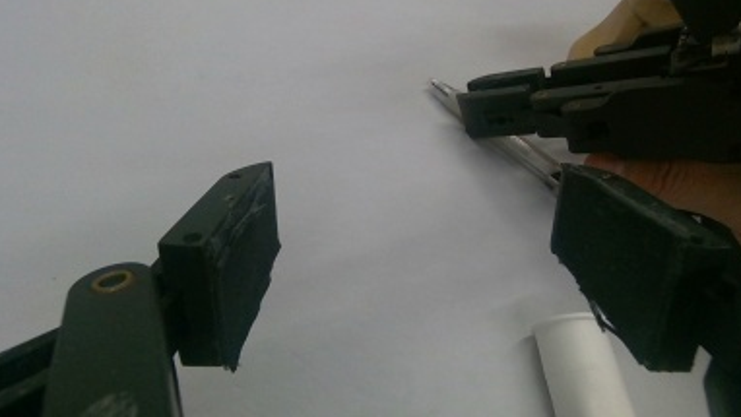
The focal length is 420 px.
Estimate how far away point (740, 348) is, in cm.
6.2
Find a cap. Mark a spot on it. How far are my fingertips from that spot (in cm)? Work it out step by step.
Where the fingertips would meet: at (409, 191), depth ≈ 11.2 cm
Cap: at (580, 367), depth ≈ 13.7 cm
Ahead = object depth − fingertip depth = 13.7 − 11.2 = 2.5 cm
Right of the fingertips ≈ 5.8 cm
Down from the fingertips ≈ 5.8 cm
Total distance = √(ahead² + right² + down²) = √(2.5² + 5.8² + 5.8²) = 8.6 cm
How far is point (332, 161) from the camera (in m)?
0.20
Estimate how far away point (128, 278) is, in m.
0.07
